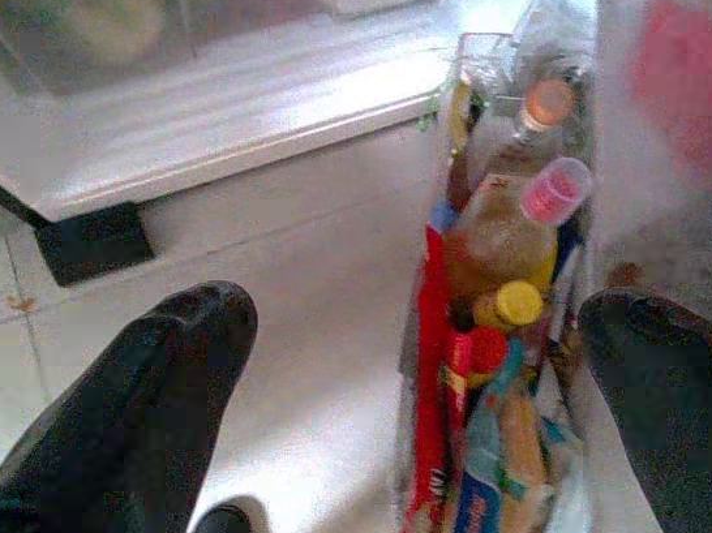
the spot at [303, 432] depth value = 61.4 centimeters
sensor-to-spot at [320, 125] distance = 61.8 centimeters
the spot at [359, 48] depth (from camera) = 63.1 centimeters
